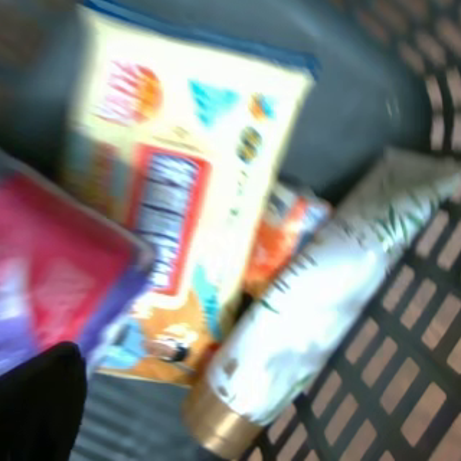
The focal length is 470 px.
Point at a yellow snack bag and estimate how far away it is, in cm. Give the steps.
Pixel: (190, 98)
Edge pixels: (63, 172), (255, 228)
Apparent span = √((255 − 63)² + (228 − 172)²) = 200 px
Physical span ≈ 12.0 cm
Depth = focal length × physical span ÷ apparent span = 470 × 12.0 ÷ 200 = 28.2 cm
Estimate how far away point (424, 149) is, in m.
0.316
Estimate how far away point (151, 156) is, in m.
0.273
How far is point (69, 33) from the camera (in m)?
0.274
